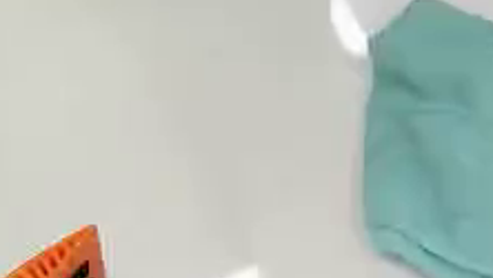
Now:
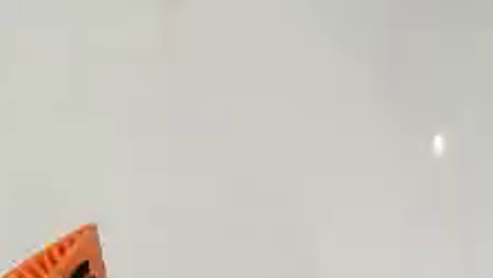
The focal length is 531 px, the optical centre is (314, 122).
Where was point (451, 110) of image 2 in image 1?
[260, 155]
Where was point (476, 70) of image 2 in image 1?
[285, 104]
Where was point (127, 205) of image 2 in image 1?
out of view
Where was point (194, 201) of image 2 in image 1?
out of view
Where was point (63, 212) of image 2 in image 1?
out of view
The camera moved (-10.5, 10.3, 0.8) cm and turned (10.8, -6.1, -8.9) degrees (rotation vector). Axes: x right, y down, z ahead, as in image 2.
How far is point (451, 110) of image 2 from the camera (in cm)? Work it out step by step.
In image 1: (260, 155)
Lens distortion: small
Without the rotation = (260, 155) rotated by (-10.8, 6.1, 8.9) degrees = (303, 252)
Parallax in x = 303 - 451 = -148 px
Pixels from centre = 303 - 314 = -11 px
Depth = (focal length × move right - pixels from centre × move ahead) / parallax = (531 × (-10.5) - (-11) × 0.8) / (-148) = (-5575.5 - (-8.8)) / (-148) = -5566.7 / (-148) = 37.6 cm
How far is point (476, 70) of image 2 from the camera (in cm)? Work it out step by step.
In image 1: (285, 104)
Lens distortion: small
Without the rotation = (285, 104) rotated by (-10.8, 6.1, 8.9) degrees = (337, 205)
Parallax in x = 337 - 476 = -139 px
Pixels from centre = 337 - 314 = 23 px
Depth = (focal length × move right - pixels from centre × move ahead) / parallax = (531 × (-10.5) - 23 × 0.8) / (-139) = (-5575.5 - 18.4) / (-139) = -5593.9 / (-139) = 40.2 cm
